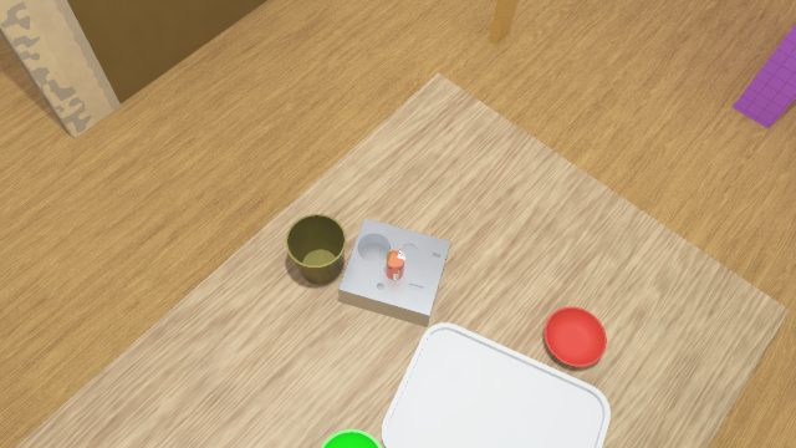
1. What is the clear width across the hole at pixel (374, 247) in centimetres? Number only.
5.1
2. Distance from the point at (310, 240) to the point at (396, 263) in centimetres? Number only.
16.2
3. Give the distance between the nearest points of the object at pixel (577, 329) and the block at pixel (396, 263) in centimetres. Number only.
17.0
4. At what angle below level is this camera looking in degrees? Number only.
61
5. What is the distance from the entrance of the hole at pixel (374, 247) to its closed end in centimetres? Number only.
3.2
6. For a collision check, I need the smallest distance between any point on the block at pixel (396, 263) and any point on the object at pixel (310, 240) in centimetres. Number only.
1.0
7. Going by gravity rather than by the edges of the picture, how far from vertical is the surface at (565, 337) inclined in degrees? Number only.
90
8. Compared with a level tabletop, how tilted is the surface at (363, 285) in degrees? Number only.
0
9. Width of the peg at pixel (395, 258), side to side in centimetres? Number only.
2.8
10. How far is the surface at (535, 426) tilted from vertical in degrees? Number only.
90
